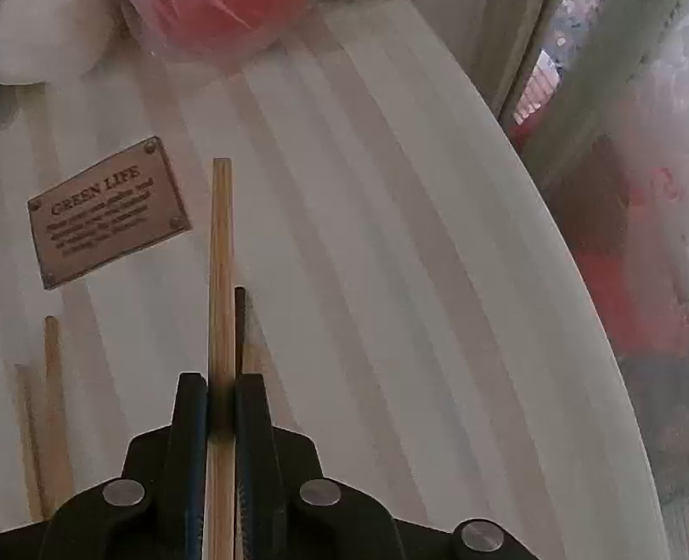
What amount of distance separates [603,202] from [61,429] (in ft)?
1.28

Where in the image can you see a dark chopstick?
(241, 325)

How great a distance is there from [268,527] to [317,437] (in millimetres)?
117

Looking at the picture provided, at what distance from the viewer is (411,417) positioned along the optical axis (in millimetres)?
190

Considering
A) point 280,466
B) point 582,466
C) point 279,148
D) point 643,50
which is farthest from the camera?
point 643,50

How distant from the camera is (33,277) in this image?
206mm

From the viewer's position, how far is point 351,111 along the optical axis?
0.22 metres

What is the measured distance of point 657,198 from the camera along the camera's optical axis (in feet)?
1.02

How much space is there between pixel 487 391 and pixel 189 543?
0.14 m

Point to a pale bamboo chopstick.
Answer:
[222,273]

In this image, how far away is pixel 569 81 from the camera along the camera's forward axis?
31.6cm

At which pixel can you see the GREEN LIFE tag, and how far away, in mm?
(107, 222), 211 mm

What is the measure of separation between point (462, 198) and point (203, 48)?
0.405 feet

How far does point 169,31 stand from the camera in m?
0.18

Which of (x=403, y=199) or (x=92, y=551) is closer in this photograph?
(x=92, y=551)

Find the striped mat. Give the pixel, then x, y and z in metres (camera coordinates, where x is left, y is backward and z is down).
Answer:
(394, 273), at (-0.020, -0.203, -0.003)

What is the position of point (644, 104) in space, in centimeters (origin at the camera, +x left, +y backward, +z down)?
(-19.8, -28.2, -10.5)

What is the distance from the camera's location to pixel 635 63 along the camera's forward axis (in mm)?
265

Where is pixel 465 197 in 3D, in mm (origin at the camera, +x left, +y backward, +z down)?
(-51, -209, -33)

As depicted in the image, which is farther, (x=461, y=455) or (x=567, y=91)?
(x=567, y=91)

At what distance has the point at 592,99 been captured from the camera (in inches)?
12.50
